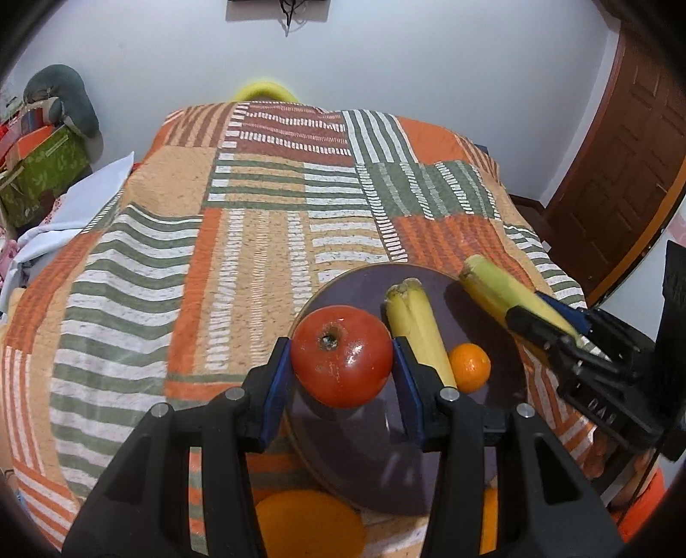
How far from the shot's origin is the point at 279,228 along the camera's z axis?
10.60 inches

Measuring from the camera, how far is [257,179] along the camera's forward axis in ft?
0.982

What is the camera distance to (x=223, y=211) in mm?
263

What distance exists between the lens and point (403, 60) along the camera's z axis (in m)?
0.864

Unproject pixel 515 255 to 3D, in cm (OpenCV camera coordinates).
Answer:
(23.5, -3.0, 30.8)

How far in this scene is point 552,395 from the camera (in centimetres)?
18.2

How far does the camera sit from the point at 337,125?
16.25 inches

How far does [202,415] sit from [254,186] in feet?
0.925

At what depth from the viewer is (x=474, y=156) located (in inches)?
16.72

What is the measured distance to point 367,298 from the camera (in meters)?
0.197

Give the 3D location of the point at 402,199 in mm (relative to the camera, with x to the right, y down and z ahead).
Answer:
(78, -103, 336)

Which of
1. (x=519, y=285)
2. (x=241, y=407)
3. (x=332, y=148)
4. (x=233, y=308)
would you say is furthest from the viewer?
(x=332, y=148)

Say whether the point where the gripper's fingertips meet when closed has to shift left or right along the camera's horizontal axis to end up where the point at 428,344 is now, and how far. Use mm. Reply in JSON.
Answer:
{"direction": "right", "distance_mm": 55}

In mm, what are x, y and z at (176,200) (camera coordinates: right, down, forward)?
(-193, -88, 249)

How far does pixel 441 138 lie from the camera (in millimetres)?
425

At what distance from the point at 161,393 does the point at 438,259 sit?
28.2 cm

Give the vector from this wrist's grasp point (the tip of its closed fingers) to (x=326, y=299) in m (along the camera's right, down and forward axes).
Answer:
(-0.012, -0.019, 0.054)

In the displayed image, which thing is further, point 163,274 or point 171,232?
point 171,232

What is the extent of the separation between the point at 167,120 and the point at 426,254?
549mm

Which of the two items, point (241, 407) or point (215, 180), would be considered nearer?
point (241, 407)

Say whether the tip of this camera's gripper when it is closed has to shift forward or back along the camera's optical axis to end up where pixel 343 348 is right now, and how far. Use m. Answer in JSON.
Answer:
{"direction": "back", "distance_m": 0.032}

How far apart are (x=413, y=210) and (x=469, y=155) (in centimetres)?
22.8

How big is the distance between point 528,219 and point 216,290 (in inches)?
81.60

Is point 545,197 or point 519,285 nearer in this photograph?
point 519,285

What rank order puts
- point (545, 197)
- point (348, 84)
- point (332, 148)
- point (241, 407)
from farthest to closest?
point (545, 197), point (348, 84), point (332, 148), point (241, 407)

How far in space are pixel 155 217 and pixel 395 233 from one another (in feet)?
0.892

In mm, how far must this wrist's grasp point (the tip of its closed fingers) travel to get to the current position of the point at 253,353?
76
